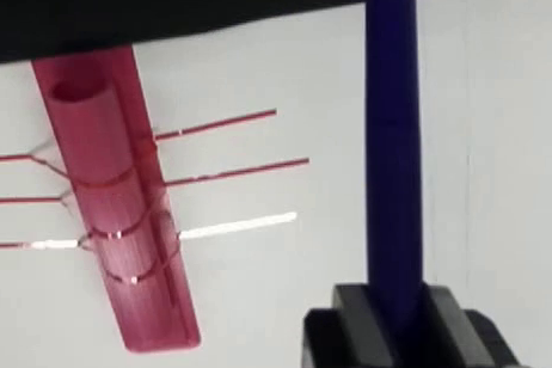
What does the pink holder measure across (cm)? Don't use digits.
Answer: four centimetres
